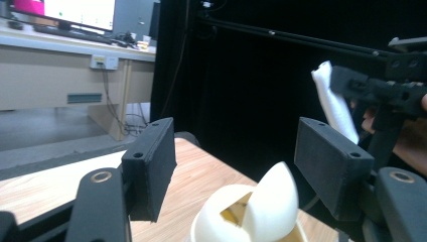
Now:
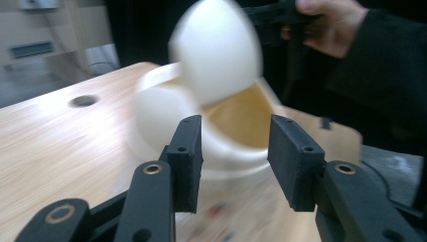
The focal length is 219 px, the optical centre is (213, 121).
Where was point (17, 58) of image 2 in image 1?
[70, 103]
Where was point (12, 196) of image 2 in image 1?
out of view
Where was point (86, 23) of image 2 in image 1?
[133, 84]
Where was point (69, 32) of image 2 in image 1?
[118, 89]
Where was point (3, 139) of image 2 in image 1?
[63, 197]
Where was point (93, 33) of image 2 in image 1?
[136, 92]
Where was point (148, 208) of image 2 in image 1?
on the gripper
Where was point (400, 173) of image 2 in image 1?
out of view
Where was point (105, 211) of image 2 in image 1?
on the gripper
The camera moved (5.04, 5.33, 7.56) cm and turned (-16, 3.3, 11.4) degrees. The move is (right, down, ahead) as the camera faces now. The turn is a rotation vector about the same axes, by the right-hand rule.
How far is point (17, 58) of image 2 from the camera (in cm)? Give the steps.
Same point in image 1: (70, 103)
Lens distortion: small
Corrected for the turn = (70, 103) rotated by (16, -3.3, -11.4) degrees = (37, 70)
Parallax in x = 37 − 17 = 20 px
Pixels from centre = 37 − 213 = -176 px
Depth = (focal length × move right − pixels from centre × move ahead) ÷ parallax = (219 × 5.04 − (-176) × 7.56) ÷ 20 = (1103.76 − (-1330.56)) ÷ 20 = 2434.32 ÷ 20 = 121.7 cm
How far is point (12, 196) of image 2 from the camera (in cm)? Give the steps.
Same point in image 1: out of view, so can't triangulate
Depth ≈ 26.3 cm
